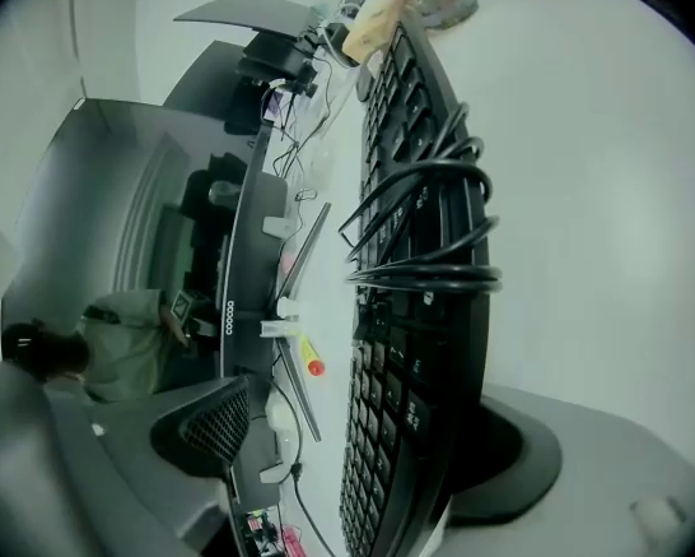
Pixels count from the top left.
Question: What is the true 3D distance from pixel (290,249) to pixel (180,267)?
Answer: Somewhere around 19.2 cm.

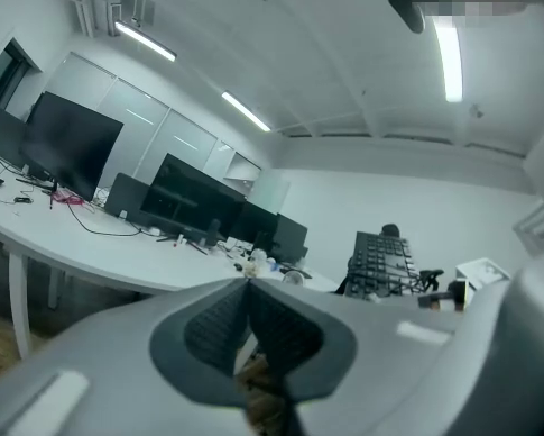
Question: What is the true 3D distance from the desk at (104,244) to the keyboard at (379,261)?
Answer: Somewhere around 87.8 cm.

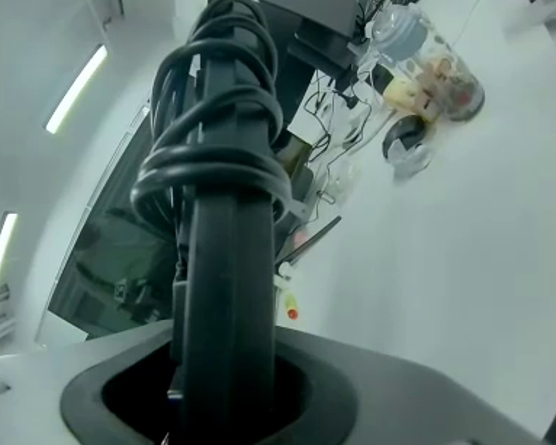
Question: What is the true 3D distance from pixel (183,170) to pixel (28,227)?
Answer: Somewhere around 386.9 cm.

